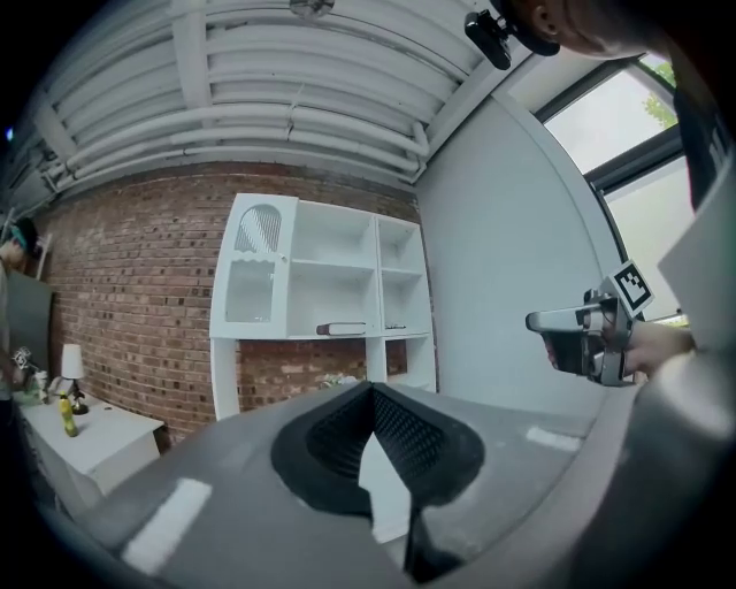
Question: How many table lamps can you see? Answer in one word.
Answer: One

Question: Estimate, in the real 3D scene, the distance from the spot @ (342, 328) to the surface at (336, 157). Answer in a sentence.
Answer: The direct distance between the spot @ (342, 328) and the surface at (336, 157) works out to 48.3 inches.

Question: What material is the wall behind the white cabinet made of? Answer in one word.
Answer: Brick

Question: Which of these two is further from the camera: the spot @ (342, 328), the surface at (343, 200)? Answer in a sentence.
Answer: Between the spot @ (342, 328) and the surface at (343, 200), the more distant from the lens is the surface at (343, 200).

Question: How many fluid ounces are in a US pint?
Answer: There are 16 US fluid ounces in one US pint.

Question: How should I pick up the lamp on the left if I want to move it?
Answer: Make sure it's switched off and unplugged, then lift it by its base or stem rather than by the shade.

Question: Which of the surface at (350, 242) or the surface at (223, 300) is the shorter distance from the camera? Answer in a sentence.
Answer: Comparing the surface at (350, 242) with the surface at (223, 300), the nearer to the camera is the surface at (223, 300).

Question: farther from camera: the surface at (451, 153) or the surface at (375, 265)? Answer in a sentence.
Answer: Of the surface at (451, 153) and the surface at (375, 265), the more distant from the viewpoint is the surface at (451, 153).

